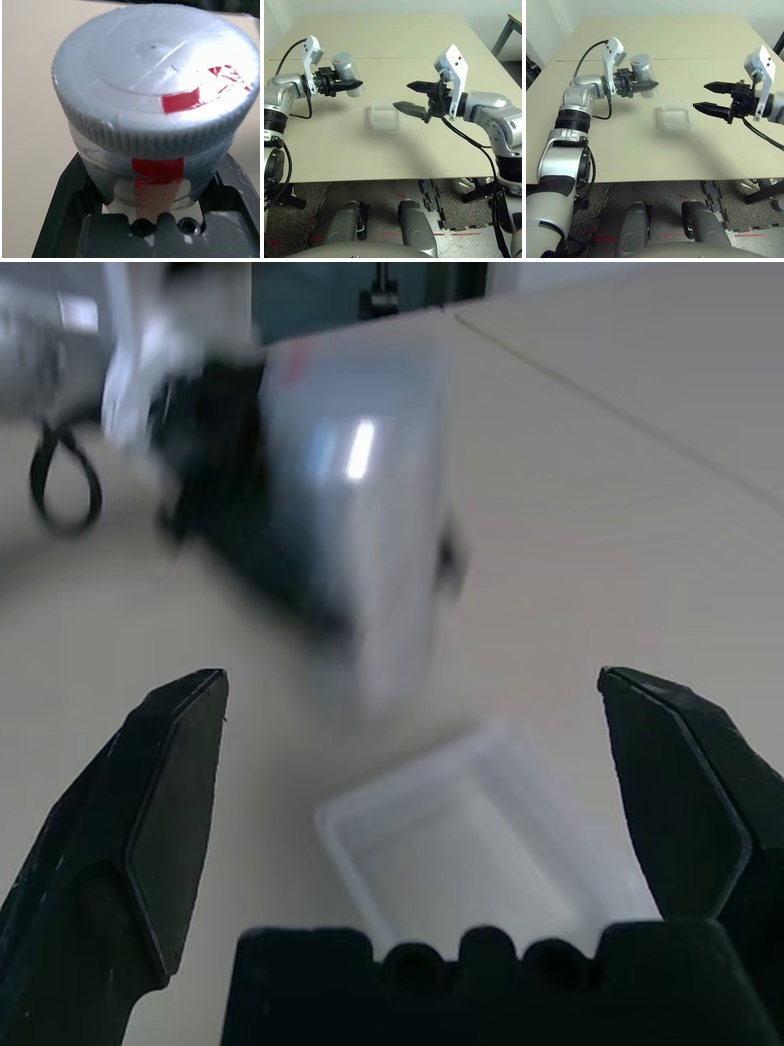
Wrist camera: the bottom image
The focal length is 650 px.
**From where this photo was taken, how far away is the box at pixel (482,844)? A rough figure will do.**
12 inches.

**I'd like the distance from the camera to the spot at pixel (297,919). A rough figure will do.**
11 inches.

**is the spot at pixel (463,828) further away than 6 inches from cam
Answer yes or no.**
Yes.

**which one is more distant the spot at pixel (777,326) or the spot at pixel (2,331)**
The spot at pixel (777,326).

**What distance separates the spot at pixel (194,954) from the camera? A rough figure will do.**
11 inches.

